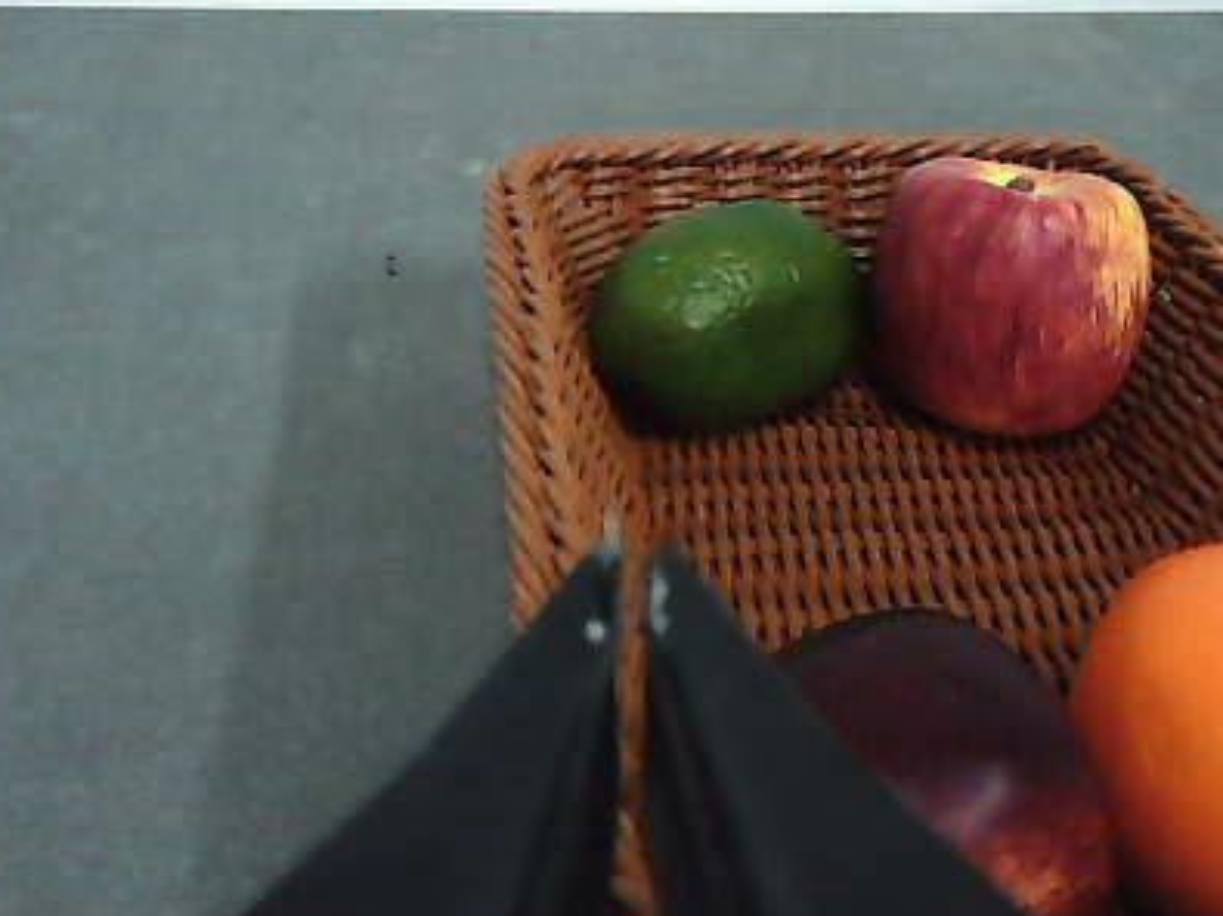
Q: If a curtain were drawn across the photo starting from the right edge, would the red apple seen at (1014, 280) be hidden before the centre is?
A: Yes
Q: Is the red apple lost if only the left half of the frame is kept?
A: Yes
